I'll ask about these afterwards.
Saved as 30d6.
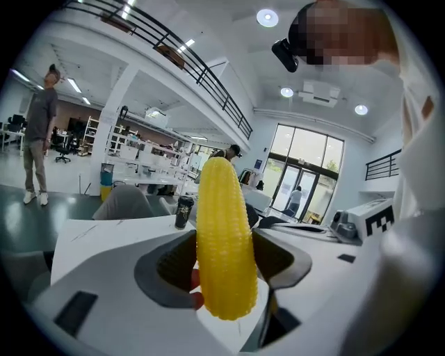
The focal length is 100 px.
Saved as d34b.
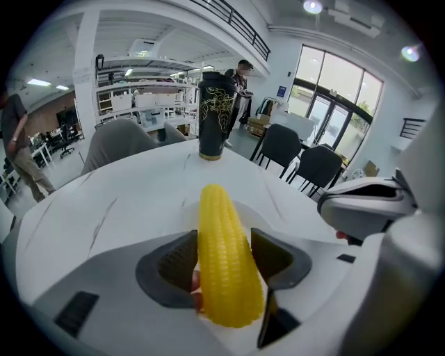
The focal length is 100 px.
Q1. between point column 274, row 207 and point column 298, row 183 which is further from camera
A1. point column 298, row 183

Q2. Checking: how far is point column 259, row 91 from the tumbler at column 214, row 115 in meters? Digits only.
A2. 4.93

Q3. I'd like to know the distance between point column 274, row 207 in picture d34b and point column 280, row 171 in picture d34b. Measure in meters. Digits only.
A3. 1.95

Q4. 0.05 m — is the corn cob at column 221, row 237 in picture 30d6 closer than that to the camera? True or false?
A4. false

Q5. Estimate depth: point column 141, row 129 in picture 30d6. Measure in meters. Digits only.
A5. 4.88

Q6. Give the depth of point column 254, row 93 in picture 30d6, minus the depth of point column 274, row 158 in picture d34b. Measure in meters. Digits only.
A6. 2.78

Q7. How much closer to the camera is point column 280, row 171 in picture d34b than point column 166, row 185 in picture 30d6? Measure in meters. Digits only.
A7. 0.93

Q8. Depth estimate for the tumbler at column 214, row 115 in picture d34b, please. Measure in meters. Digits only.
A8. 0.19

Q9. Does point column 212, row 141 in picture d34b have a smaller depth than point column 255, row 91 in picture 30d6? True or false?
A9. true

